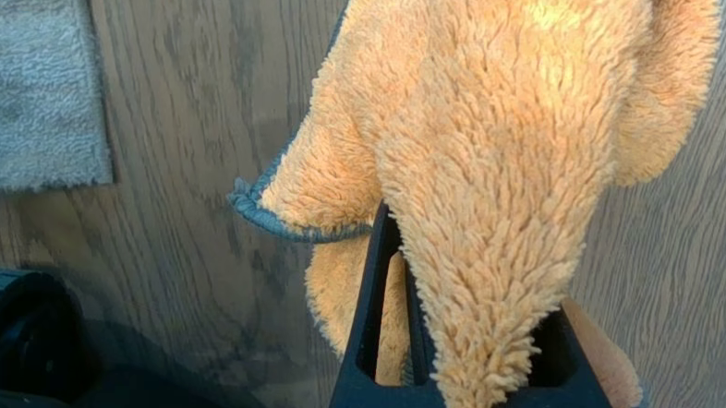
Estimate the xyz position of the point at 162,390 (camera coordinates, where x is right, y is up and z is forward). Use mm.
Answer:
(-174, -164, 520)

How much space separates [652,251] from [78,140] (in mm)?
435

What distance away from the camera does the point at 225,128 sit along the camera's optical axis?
0.443 meters

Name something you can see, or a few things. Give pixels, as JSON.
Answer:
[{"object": "cloth", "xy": [505, 117]}]

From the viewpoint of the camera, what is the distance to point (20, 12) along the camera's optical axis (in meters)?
0.430

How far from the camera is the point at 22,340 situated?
457mm

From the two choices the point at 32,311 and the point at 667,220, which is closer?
the point at 667,220

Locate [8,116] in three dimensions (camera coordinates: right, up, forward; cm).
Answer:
(-26.7, 6.6, 46.2)

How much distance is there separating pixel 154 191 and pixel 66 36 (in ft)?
0.412

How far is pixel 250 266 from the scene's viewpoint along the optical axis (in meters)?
0.487

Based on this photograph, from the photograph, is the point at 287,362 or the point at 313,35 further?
the point at 287,362

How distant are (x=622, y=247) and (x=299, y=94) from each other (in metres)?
0.255

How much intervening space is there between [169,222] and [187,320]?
0.093 m

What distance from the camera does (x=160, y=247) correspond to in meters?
0.493

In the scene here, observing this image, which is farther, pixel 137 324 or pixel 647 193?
pixel 137 324

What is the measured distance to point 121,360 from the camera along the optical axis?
54.6 cm

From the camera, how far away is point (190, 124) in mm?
446

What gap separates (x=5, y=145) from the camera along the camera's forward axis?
47.3 centimetres
